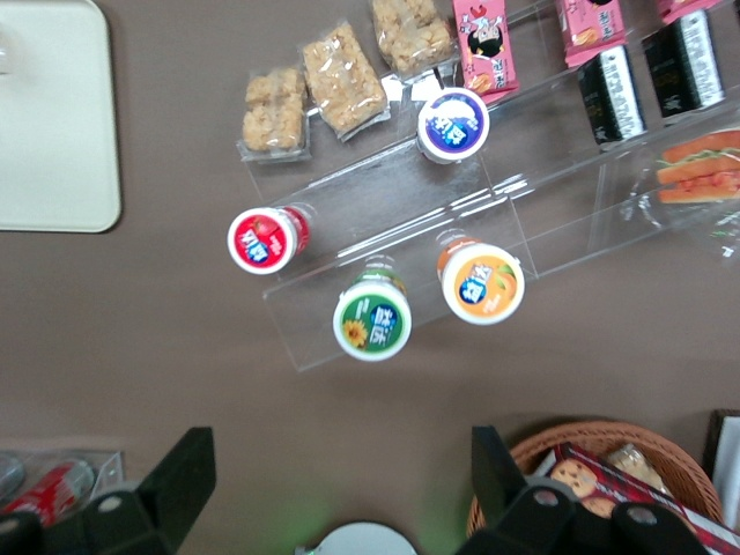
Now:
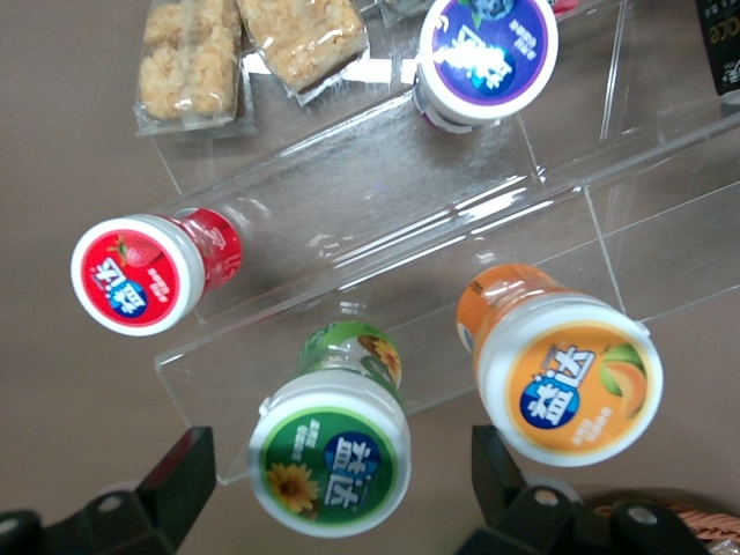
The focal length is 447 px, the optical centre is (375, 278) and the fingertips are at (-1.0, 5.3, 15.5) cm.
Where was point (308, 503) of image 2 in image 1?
[361, 341]
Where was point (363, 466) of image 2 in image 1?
[389, 322]
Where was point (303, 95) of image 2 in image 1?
[345, 136]
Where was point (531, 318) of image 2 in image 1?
[465, 252]
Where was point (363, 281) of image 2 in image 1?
[386, 248]
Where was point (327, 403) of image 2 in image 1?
[372, 290]
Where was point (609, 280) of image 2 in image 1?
[525, 250]
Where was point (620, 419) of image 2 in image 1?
[504, 300]
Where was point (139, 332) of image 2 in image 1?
[262, 271]
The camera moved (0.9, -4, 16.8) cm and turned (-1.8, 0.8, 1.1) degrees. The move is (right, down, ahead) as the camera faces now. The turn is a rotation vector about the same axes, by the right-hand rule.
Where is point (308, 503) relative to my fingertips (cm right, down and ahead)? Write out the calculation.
Match in image 1: (361, 341)
Lens distortion: small
Without the rotation = (361, 341) rotated by (1.8, -0.8, -1.1) degrees = (356, 327)
Shift in y = 327 - 503 = -176 px
Pixels from centre = 327 - 278 = 49 px
Depth = (focal length * move down - pixels from centre * move ahead) / shift = (447 * (-4) - 49 * 16.8) / (-176) = (-1788 - 823.2) / (-176) = -2611.2 / (-176) = 14.8 cm
Right of the camera = (x - centre x) * depth / focal length = (308 - 375) * 14.8 / 447 = -2.2 cm
Down from the camera = (y - centre y) * depth / focal length = (503 - 278) * 14.8 / 447 = 7.4 cm
From the fingertips = (right, down, depth) - fingertips = (-2.2, 7.4, 14.8) - (-1.0, 5.3, 15.5) = (-1.2, 2.1, -0.7) cm
Between the fingers? no
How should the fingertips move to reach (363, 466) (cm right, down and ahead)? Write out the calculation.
Match in image 1: (389, 322)
Lens distortion: small
Without the rotation = (389, 322) rotated by (1.8, -0.8, -1.1) degrees = (383, 308)
Shift in y = 308 - 466 = -158 px
Pixels from centre = 308 - 278 = 30 px
Depth = (focal length * move down - pixels from centre * move ahead) / shift = (447 * (-4) - 30 * 16.8) / (-158) = (-1788 - 504) / (-158) = -2292 / (-158) = 14.5 cm
Right of the camera = (x - centre x) * depth / focal length = (363 - 375) * 14.5 / 447 = -0.4 cm
Down from the camera = (y - centre y) * depth / focal length = (466 - 278) * 14.5 / 447 = 6.1 cm
From the fingertips = (right, down, depth) - fingertips = (-0.4, 6.1, 14.5) - (-1.0, 5.3, 15.5) = (0.6, 0.8, -1.0) cm
Between the fingers? yes
